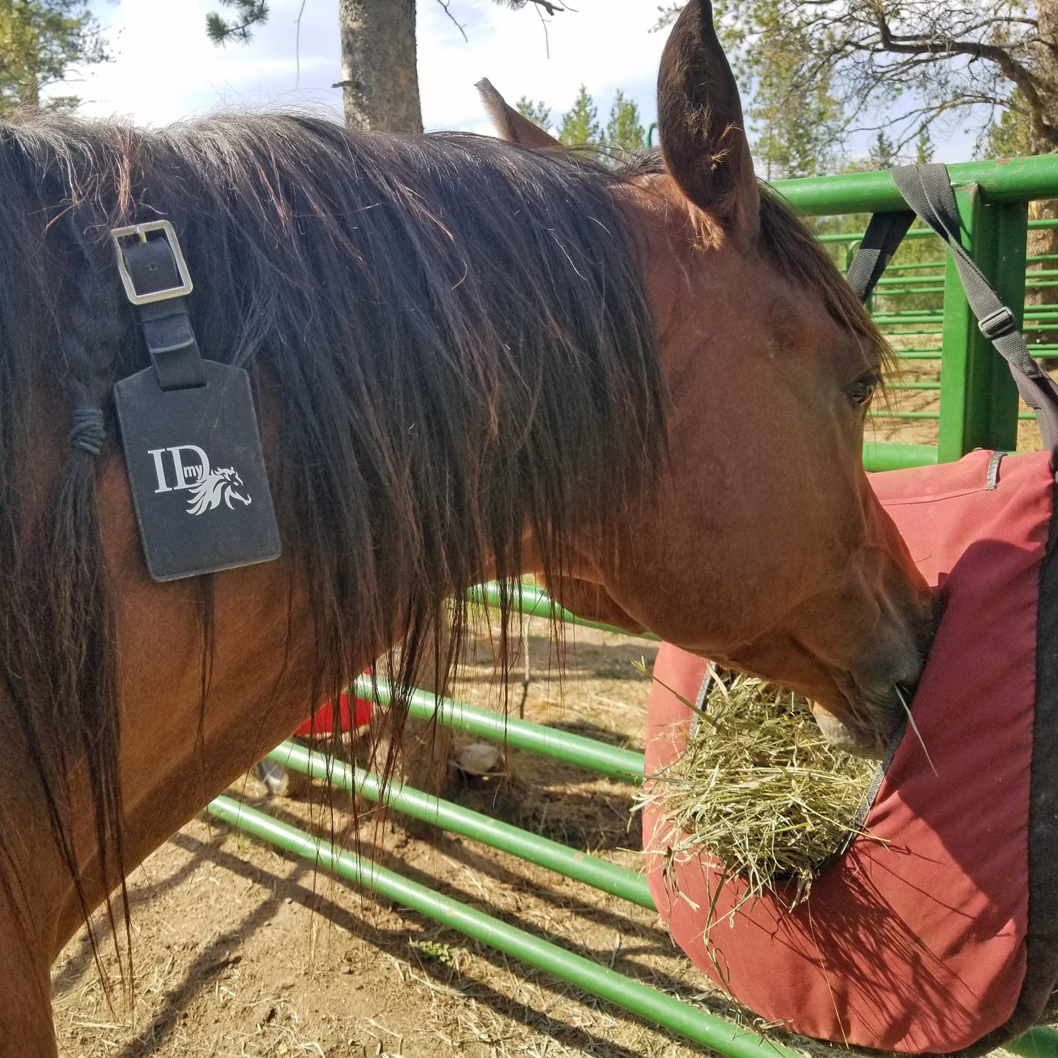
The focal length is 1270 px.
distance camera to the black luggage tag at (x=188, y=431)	28.4 inches
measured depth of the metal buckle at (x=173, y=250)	28.9 inches
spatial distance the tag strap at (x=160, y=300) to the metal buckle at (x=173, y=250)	1.3 inches
